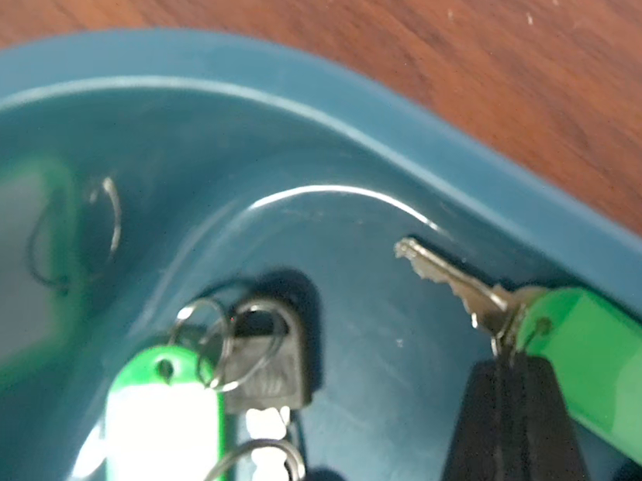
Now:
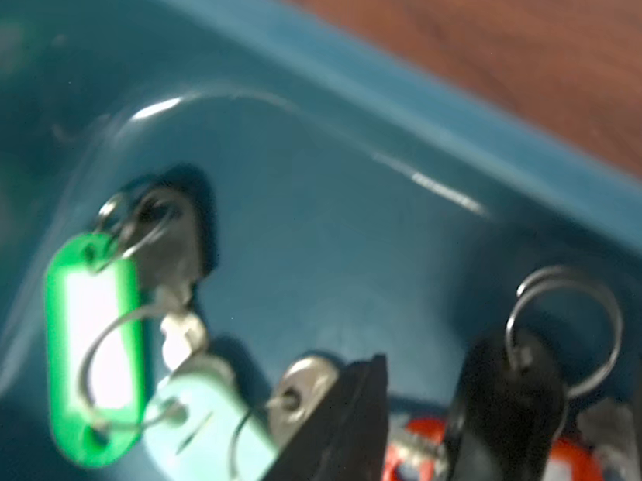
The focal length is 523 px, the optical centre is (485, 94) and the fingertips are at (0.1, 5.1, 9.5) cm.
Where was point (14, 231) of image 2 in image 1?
[69, 335]
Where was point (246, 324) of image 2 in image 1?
[349, 455]
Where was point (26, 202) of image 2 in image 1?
[94, 306]
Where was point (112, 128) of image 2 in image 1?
[203, 223]
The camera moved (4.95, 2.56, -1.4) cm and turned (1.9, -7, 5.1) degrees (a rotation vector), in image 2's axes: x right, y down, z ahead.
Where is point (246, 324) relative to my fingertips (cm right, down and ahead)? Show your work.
In image 1: (349, 455)
Lens distortion: small
Corrected for the turn = (349, 455) rotated by (-1.9, 7, -5.1) degrees = (446, 481)
Disparity in x = 446 - 246 = 200 px
Pixels from centre = 446 - 485 = -39 px
Depth = (focal length * move right - pixels from centre * move ahead) / disparity = (523 * 4.95 - (-39) * (-1.4)) / 200 = (2588.85 - 54.6) / 200 = 2534.25 / 200 = 12.7 cm
Right of the camera ~ -5.8 cm
Down from the camera ~ 5.2 cm
Offset = (right, down, depth) - fingertips = (-5.8, 5.2, 12.7) - (0.1, 5.1, 9.5) = (-5.9, 0.1, 3.2) cm
Between the fingers? no
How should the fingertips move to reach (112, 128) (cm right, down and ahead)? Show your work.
In image 1: (203, 223)
Lens distortion: small
Corrected for the turn = (203, 223) rotated by (-1.9, 7, -5.1) degrees = (291, 255)
Disparity in x = 291 - 112 = 179 px
Pixels from centre = 291 - 485 = -194 px
Depth = (focal length * move right - pixels from centre * move ahead) / disparity = (523 * 4.95 - (-194) * (-1.4)) / 179 = (2588.85 - 271.6) / 179 = 2317.25 / 179 = 12.9 cm
Right of the camera = (x - centre x) * depth / focal length = (112 - 485) * 12.9 / 523 = -9.2 cm
Down from the camera = (y - centre y) * depth / focal length = (128 - 94) * 12.9 / 523 = 0.8 cm
Offset = (right, down, depth) - fingertips = (-9.2, 0.8, 12.9) - (0.1, 5.1, 9.5) = (-9.3, -4.3, 3.4) cm
Between the fingers? no
